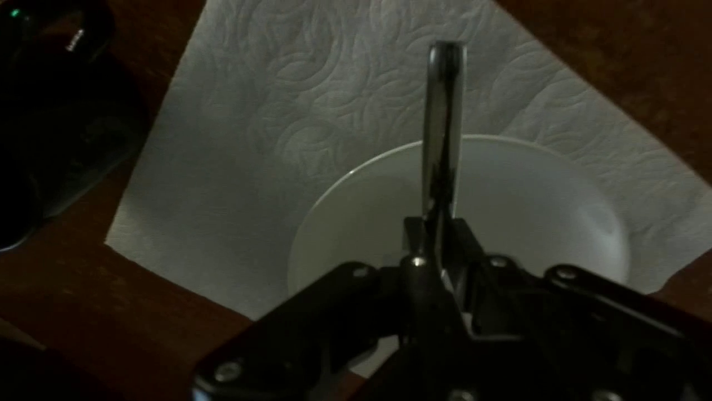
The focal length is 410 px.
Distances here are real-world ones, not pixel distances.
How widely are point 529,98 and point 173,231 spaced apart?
0.25 meters

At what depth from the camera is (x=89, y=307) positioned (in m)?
0.34

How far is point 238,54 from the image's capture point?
23.0 centimetres

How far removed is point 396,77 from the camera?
229 millimetres

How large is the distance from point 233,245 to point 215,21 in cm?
15.1

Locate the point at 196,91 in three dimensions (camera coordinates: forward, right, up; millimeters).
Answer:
(242, -96, 65)

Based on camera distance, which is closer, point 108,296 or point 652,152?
point 652,152

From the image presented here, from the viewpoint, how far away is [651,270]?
0.29 metres

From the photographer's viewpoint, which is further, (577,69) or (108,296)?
(108,296)

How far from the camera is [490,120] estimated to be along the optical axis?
9.41 inches

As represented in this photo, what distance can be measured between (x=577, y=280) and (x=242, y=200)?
0.707 feet

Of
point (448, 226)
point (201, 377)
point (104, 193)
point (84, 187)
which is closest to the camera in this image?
point (201, 377)

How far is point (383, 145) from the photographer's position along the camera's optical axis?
0.821ft

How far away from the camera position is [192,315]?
34.0 centimetres

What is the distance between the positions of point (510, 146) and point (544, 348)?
0.547ft

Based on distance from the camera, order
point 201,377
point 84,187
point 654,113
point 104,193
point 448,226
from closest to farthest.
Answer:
point 201,377
point 448,226
point 84,187
point 654,113
point 104,193

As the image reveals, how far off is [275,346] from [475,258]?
0.238ft

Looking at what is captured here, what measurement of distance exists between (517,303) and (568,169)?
0.17 metres

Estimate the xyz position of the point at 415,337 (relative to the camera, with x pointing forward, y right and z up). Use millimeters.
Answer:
(88, 12, -29)

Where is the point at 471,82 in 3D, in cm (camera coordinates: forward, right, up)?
(22.9, 6.3, 6.7)

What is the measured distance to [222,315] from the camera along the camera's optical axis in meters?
0.34

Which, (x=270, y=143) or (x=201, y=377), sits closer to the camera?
(x=201, y=377)

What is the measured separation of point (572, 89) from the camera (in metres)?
0.23
